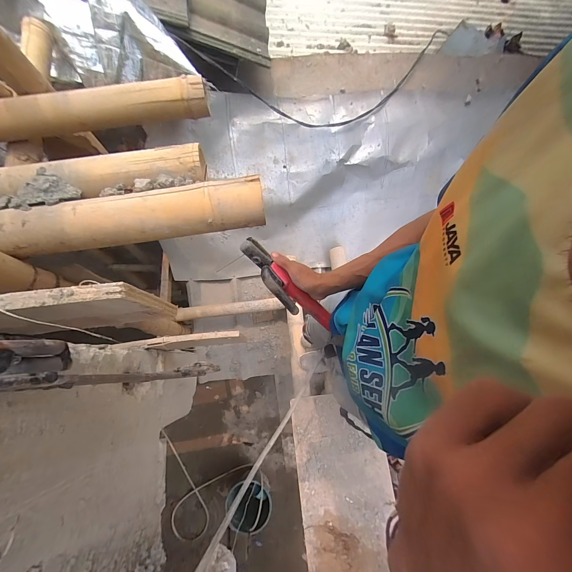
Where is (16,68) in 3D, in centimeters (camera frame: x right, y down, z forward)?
(-65.2, -52.6, 65.1)

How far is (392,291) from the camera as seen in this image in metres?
0.36

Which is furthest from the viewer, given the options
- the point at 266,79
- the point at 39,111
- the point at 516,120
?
the point at 266,79

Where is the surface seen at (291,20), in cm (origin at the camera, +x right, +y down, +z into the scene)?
(3.8, -168.4, 171.0)

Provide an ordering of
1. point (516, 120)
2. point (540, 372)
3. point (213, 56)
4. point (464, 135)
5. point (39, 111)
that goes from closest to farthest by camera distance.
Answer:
point (540, 372), point (516, 120), point (39, 111), point (213, 56), point (464, 135)

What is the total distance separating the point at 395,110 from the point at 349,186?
42.2 cm

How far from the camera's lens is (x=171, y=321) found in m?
1.44

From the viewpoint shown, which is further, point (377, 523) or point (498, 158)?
point (377, 523)

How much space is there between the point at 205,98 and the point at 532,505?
859mm

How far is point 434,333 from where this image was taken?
0.878 ft

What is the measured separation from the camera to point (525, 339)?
0.18 metres

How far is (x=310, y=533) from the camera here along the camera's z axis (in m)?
1.16

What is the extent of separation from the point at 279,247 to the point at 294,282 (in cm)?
107.0

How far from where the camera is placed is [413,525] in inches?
4.16

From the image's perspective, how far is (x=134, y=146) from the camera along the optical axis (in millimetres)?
1187

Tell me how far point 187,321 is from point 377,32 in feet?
7.42

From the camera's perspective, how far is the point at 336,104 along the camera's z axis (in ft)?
4.34

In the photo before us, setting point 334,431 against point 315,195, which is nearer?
point 334,431

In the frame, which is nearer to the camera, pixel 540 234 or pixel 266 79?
pixel 540 234

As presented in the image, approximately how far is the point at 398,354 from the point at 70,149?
3.591 feet

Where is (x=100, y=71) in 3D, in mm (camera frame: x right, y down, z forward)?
(-627, -723, 909)

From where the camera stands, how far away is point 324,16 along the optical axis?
1.83m

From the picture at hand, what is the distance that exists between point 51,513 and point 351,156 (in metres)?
1.51
